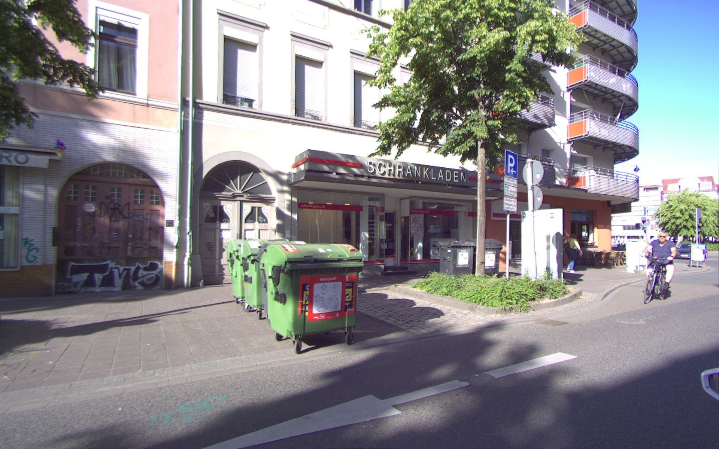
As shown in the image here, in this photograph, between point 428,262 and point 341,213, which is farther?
point 341,213

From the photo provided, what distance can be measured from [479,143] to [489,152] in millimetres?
756

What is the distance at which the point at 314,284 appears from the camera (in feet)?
16.7

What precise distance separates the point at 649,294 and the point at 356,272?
28.2 ft

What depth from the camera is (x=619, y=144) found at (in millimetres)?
22346

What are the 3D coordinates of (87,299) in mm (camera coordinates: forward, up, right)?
(8664, -1635, -6459)

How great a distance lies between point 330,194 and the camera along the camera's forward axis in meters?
13.9

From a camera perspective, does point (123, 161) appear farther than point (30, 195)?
Yes

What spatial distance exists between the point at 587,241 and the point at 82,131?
24.3 m

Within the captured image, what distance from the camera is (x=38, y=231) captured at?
30.1ft

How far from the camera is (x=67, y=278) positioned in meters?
9.70

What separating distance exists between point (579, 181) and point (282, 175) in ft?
51.7

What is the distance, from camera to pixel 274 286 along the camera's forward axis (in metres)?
5.18

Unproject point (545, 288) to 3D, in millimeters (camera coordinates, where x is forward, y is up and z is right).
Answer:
(8954, -1428, 4450)

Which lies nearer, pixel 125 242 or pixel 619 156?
pixel 125 242

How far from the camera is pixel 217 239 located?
11606 mm

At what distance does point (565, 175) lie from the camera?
20.1m

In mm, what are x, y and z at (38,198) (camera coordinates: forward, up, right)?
(9195, 697, -8068)

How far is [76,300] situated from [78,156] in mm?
3676

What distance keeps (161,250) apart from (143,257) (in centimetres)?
56

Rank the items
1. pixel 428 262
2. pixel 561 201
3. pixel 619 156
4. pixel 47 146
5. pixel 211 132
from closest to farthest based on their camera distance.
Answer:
pixel 47 146, pixel 211 132, pixel 428 262, pixel 561 201, pixel 619 156

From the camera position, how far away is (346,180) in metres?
12.0

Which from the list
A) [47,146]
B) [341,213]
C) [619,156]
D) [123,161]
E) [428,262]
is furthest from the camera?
[619,156]
